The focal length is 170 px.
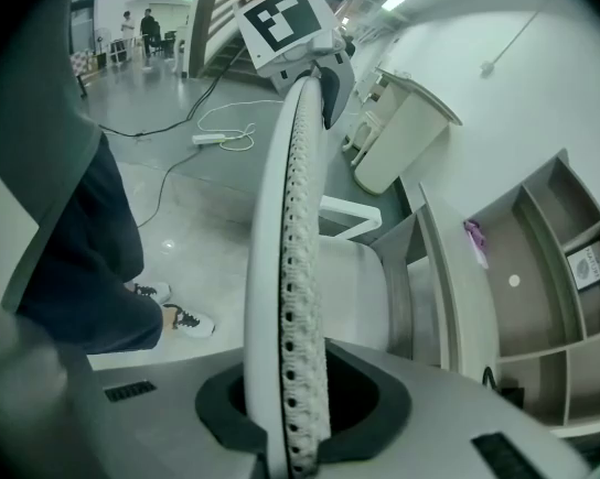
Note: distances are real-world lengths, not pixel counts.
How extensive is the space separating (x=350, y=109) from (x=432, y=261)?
3060mm

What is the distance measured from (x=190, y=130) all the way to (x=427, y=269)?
179.4 cm

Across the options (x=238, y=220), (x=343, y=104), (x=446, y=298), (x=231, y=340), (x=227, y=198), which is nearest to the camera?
(x=343, y=104)

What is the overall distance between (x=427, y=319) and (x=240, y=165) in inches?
53.50

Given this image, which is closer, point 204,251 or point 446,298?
point 446,298

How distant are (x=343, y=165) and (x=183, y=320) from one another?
4.797ft

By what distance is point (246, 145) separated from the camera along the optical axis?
1029mm

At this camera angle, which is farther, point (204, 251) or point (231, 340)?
point (204, 251)

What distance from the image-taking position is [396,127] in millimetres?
865

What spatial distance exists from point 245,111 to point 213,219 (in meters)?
1.066

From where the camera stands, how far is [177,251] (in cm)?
84.1

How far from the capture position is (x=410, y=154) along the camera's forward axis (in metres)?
0.918

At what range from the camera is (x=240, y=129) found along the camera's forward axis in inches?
43.94

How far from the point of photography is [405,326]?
27.80 inches

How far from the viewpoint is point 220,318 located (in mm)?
744

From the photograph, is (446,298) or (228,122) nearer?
(446,298)

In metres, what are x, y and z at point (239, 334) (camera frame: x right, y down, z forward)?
(-0.307, 0.469, 0.735)

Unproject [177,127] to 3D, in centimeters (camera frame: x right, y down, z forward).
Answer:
(-88.6, -82.3, 94.1)

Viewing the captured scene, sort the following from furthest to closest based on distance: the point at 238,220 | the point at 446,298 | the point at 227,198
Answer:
the point at 238,220, the point at 227,198, the point at 446,298

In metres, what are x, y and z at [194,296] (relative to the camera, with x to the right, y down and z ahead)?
(-0.550, 0.287, 0.758)

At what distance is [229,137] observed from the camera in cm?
103.3

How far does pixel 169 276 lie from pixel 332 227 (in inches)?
37.69

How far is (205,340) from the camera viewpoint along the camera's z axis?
66.6cm
